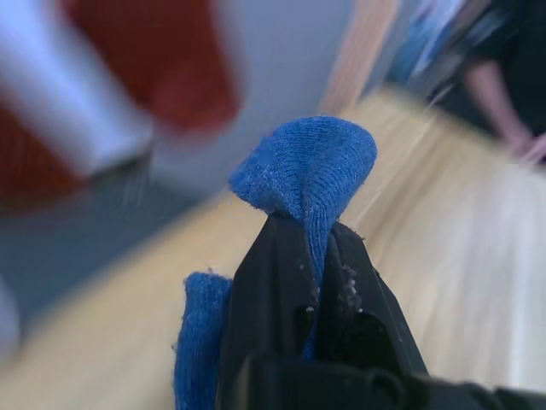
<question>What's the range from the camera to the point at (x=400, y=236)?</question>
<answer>approx. 27.0 cm</answer>
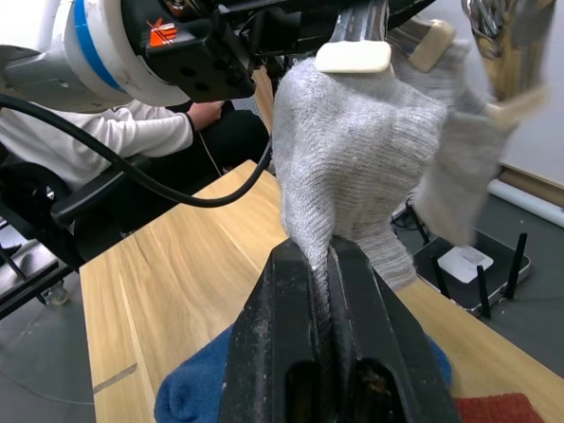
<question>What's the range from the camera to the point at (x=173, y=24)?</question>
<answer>approx. 12.8 cm</answer>
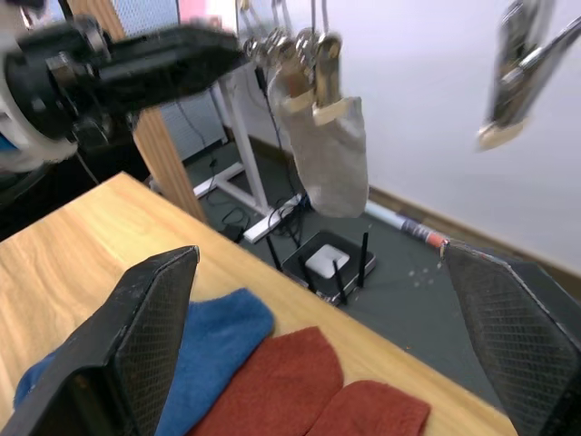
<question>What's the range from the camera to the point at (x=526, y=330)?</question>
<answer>approx. 6.8 cm</answer>
